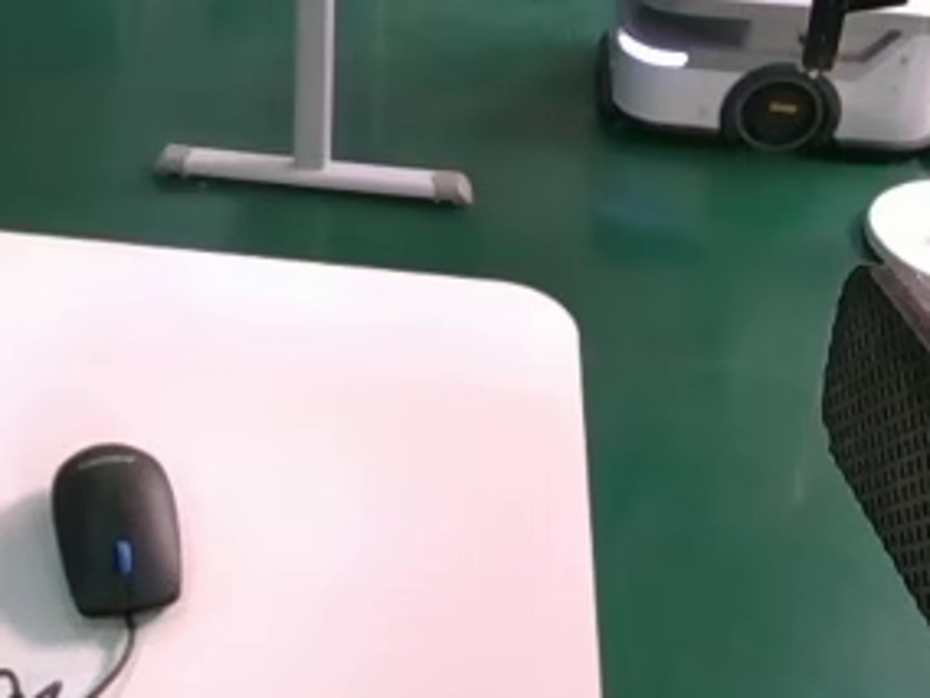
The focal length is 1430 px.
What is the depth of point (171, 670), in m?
0.63
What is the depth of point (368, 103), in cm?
263.3
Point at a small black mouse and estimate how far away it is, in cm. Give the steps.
Location: (116, 512)
Endpoints: (105, 447), (128, 613)
Apparent span = √((128 - 105)² + (613 - 447)²) = 168 px
Real span ≈ 7.3 cm
Depth = focal length · real span / apparent span = 1430 · 7.3 / 168 = 62.1 cm
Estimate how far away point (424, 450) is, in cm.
75.1
